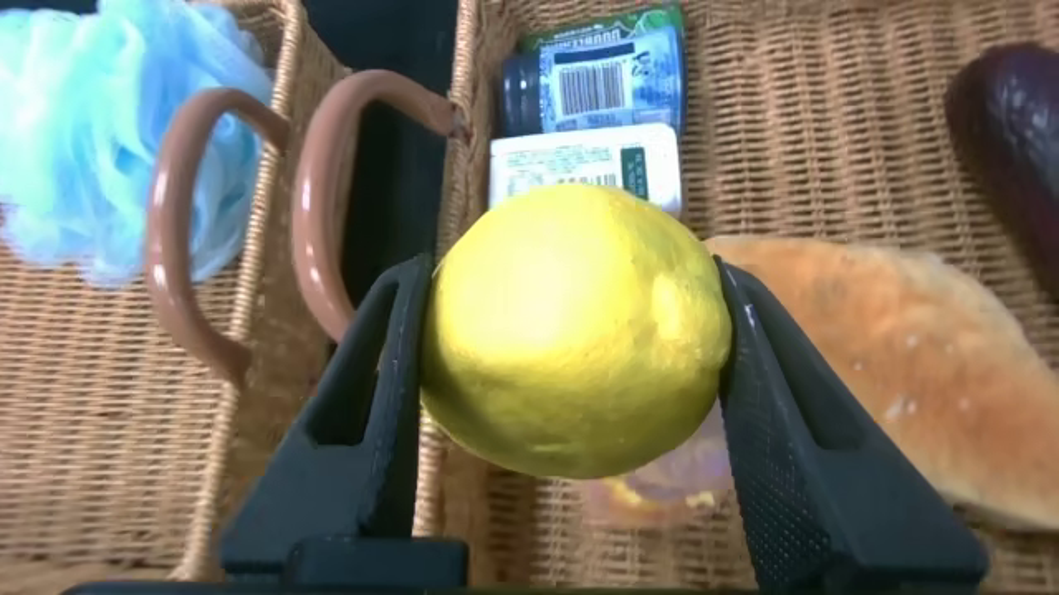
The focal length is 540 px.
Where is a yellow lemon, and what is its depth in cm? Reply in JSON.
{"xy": [573, 333], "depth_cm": 9.6}
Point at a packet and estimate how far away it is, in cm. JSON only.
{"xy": [586, 157], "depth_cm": 22.3}
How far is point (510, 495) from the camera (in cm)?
23.1
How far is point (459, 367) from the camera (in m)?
0.105
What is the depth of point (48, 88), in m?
0.211
